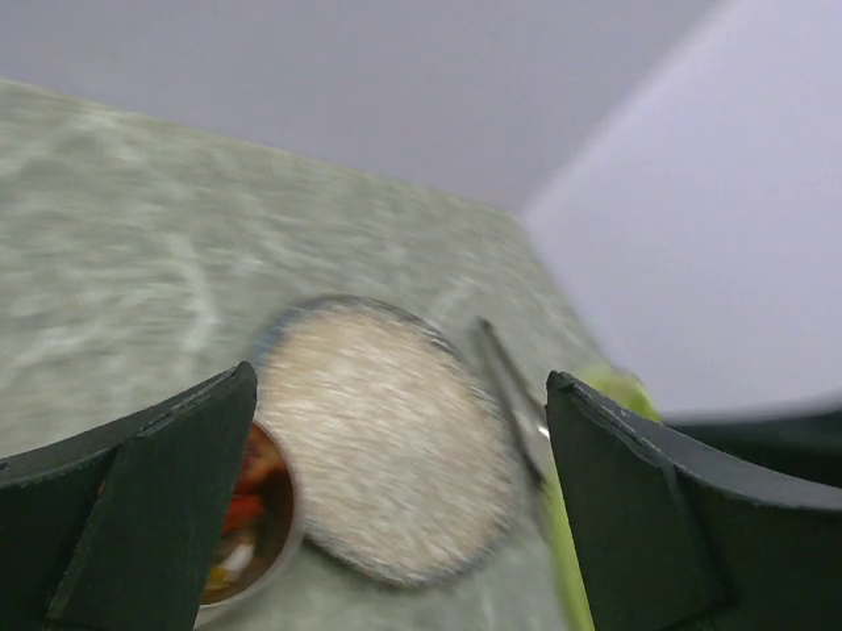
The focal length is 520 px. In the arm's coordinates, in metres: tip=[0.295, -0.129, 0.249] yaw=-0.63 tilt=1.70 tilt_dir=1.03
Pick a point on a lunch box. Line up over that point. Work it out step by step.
Lunch box: pixel (270, 560)
Spot straight below the gripper: (170, 611)
Gap right in the image ≈ 0.037 m
Gap up in the image ≈ 0.024 m
Image right, in the arm's axes = (cos(yaw), sin(yaw)) = (cos(-0.63), sin(-0.63)) = (0.808, -0.589)
Image up, in the arm's axes = (-sin(yaw), cos(yaw)) = (0.589, 0.808)
Move = gap right × image right + gap up × image up = 0.037 × (0.808, -0.589) + 0.024 × (0.589, 0.808) = (0.044, -0.002) m
Goal = tip + move = (0.295, -0.129) + (0.044, -0.002) = (0.339, -0.131) m
Length of the move = √(0.044² + (-0.002)²) = 0.044 m
Lined up to begin with (within 0.02 m)? 0.044 ≥ 0.02, so no
